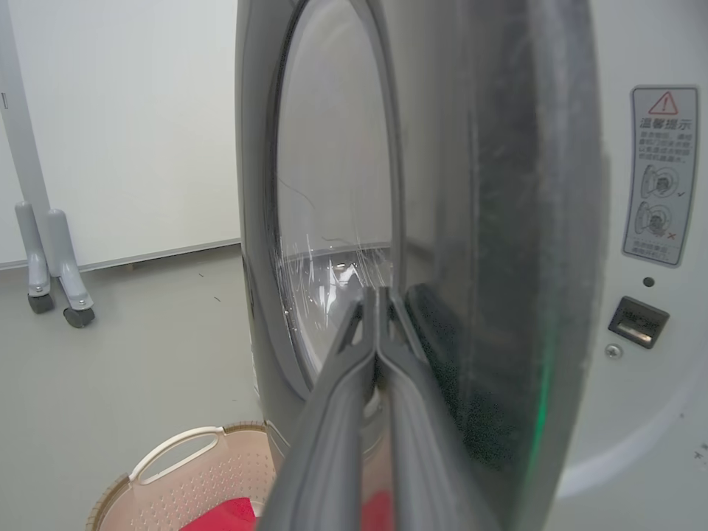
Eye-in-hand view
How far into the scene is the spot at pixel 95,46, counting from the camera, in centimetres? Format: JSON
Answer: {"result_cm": 84.5}
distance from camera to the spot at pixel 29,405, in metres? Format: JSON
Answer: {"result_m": 0.596}
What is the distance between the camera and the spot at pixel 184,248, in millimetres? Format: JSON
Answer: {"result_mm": 1041}
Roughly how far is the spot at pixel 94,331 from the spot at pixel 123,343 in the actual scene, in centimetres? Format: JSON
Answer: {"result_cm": 10.2}
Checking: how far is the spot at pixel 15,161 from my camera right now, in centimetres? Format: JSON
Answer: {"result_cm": 83.3}
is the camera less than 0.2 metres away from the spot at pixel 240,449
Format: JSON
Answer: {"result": false}
